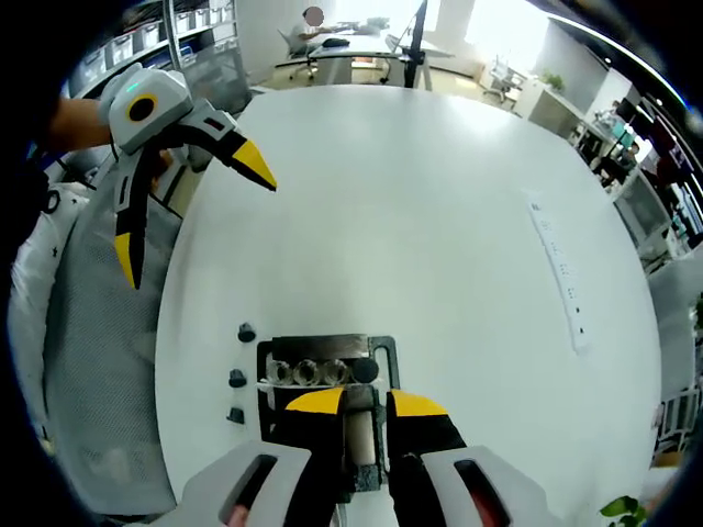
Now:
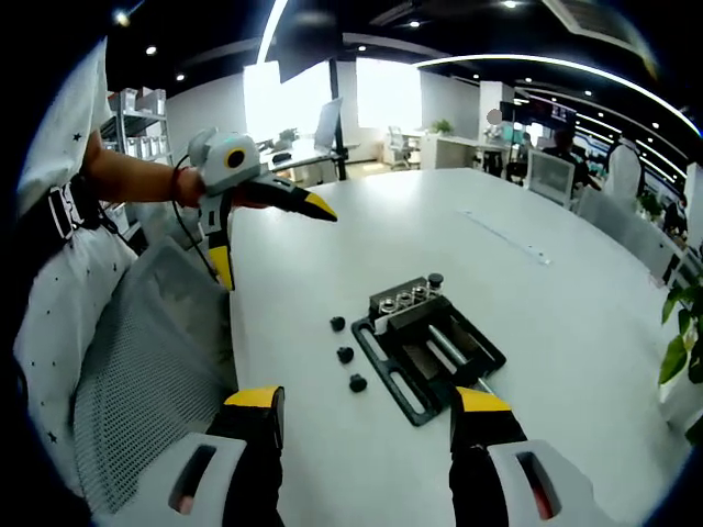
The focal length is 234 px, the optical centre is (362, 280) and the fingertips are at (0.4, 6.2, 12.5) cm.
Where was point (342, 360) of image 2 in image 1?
[231, 384]
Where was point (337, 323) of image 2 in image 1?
[245, 335]
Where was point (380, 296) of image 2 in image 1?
[280, 351]
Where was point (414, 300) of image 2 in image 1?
[320, 380]
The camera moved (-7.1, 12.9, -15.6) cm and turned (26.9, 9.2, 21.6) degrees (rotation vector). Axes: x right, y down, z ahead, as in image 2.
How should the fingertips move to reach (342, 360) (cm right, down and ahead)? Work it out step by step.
Same point in image 1: (231, 384)
Lens distortion: too large to triangulate
Estimated depth ~ 25.2 cm
Right of the camera ~ -2.3 cm
Down from the camera ~ 9.1 cm
Offset = (right, down, depth) - fingertips = (-2.3, 9.1, 25.2) - (0.4, 6.2, 12.5) = (-2.7, 2.9, 12.7) cm
Is that point where the fingertips would close? no
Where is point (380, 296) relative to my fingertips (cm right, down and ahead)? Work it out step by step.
Same point in image 1: (280, 351)
Lens distortion: small
Without the rotation = (280, 351) rotated by (-26.9, -9.2, -21.6) degrees = (269, 568)
Disparity in y = 568 - 296 = 272 px
Pixels from centre = 568 - 280 = 288 px
Depth = (focal length * move down - pixels from centre * move ahead) / disparity = (234 * 12.9 - 288 * (-15.6)) / 272 = (3018.6 - (-4492.8)) / 272 = 7511.4 / 272 = 27.6 cm
Right of the camera = (x - centre x) * depth / focal length = (380 - 362) * 27.6 / 234 = 2.1 cm
Down from the camera = (y - centre y) * depth / focal length = (296 - 280) * 27.6 / 234 = 1.9 cm
Offset = (right, down, depth) - fingertips = (2.1, 1.9, 27.6) - (0.4, 6.2, 12.5) = (1.7, -4.3, 15.1) cm
Is that point where the fingertips would close? no
